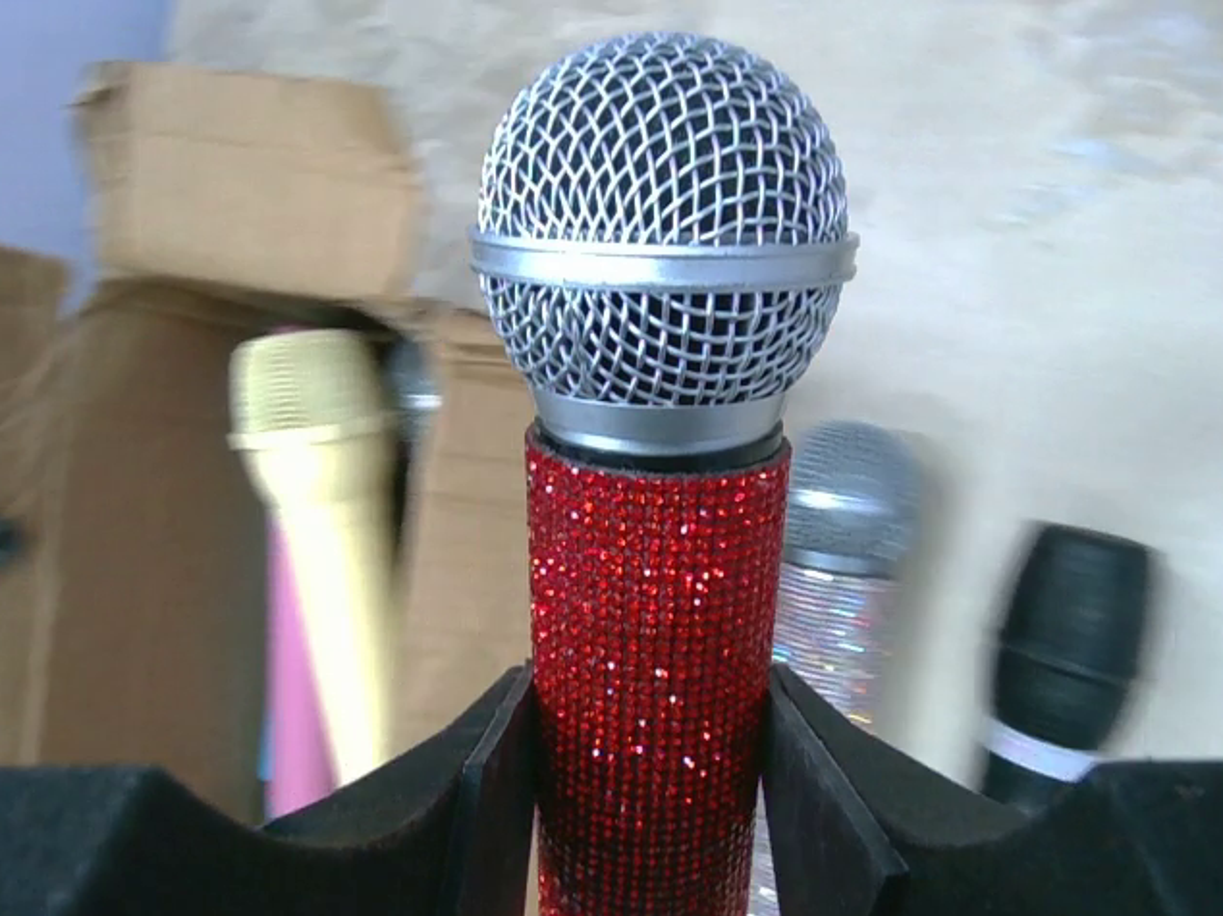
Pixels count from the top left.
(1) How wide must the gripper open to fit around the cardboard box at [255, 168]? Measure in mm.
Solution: 61
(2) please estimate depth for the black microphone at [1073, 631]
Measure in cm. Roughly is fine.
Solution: 24
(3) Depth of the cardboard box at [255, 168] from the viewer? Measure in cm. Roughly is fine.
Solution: 24
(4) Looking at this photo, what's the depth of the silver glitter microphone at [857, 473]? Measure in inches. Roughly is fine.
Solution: 10
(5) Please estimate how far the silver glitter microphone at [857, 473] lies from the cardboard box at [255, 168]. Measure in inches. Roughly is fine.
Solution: 8
